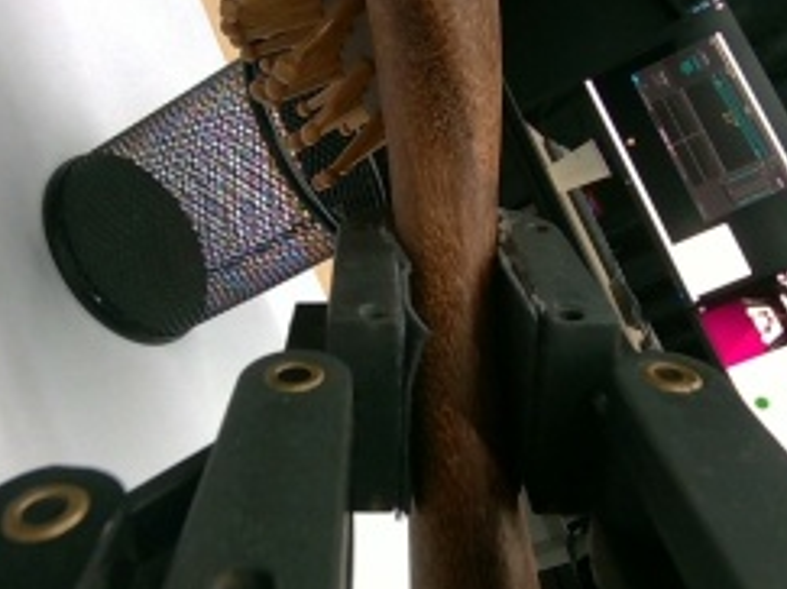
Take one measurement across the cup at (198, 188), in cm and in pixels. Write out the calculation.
Actual span: about 7.3 cm
Edges: (153, 114), (261, 291)
Apparent span = sqrt((261 - 153)^2 + (291 - 114)^2) = 207 px
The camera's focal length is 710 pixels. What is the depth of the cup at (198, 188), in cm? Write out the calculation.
Depth = focal length * actual span / apparent span = 710 * 7.3 / 207 = 25.0 cm
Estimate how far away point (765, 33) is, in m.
1.829
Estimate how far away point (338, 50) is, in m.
0.126
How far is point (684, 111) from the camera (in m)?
1.555
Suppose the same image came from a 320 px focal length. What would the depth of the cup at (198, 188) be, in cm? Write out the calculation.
Depth = focal length * actual span / apparent span = 320 * 7.3 / 207 = 11.3 cm
